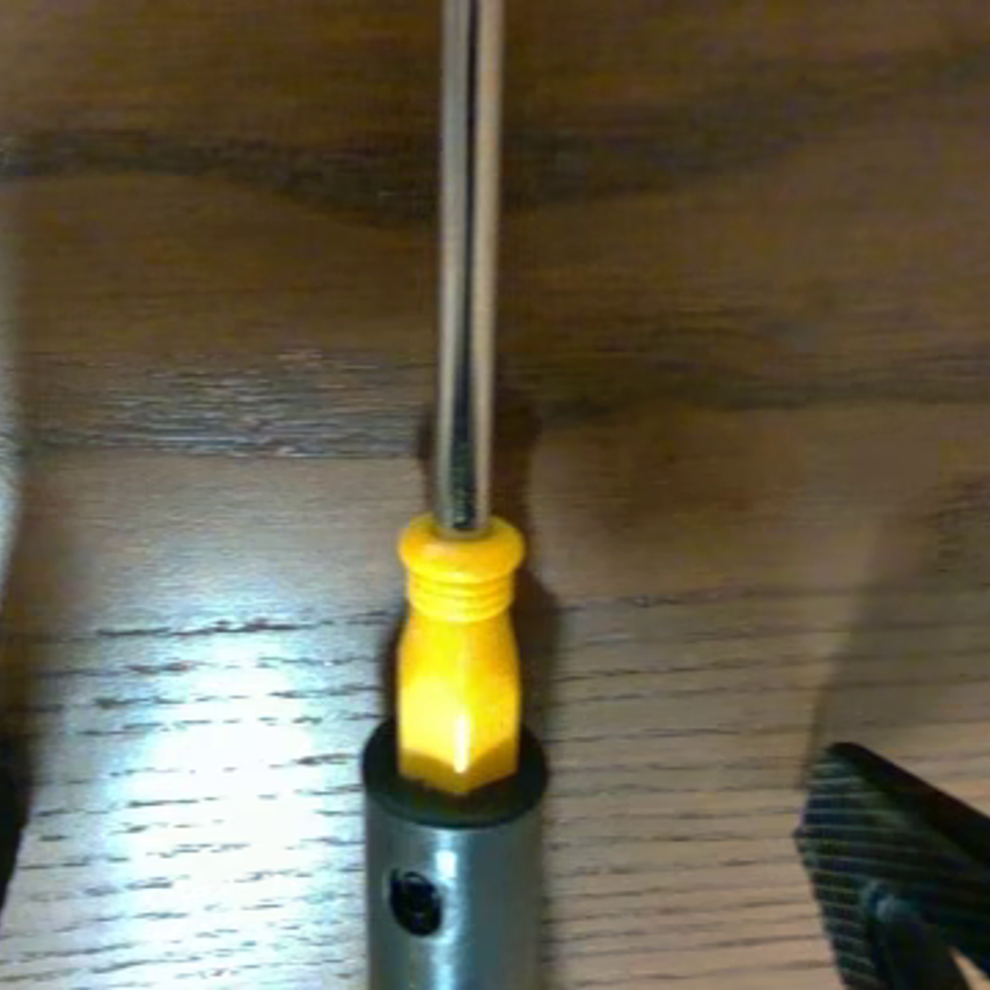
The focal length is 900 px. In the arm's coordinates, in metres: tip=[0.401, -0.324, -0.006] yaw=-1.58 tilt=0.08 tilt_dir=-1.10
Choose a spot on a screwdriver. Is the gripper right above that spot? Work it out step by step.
Screwdriver: at (457, 647)
Going straight down, the gripper lands at: (399, 818)
Gap right in the image ≈ 0.005 m
Gap up in the image ≈ 0.027 m
Image right, in the arm's axes = (cos(yaw), sin(yaw)) = (cos(-1.58), sin(-1.58)) = (-0.009, -1.000)
Image up, in the arm's axes = (-sin(yaw), cos(yaw)) = (1.000, -0.009)
Move = gap right × image right + gap up × image up = 0.005 × (-0.009, -1.000) + 0.027 × (1.000, -0.009) = (0.027, -0.005) m
Target = tip + move = (0.401, -0.324) + (0.027, -0.005) = (0.428, -0.329) m
Distance to move = √(0.027² + (-0.005)²) = 0.027 m
Lined up (within 0.02 m)? 0.027 ≥ 0.02, so no
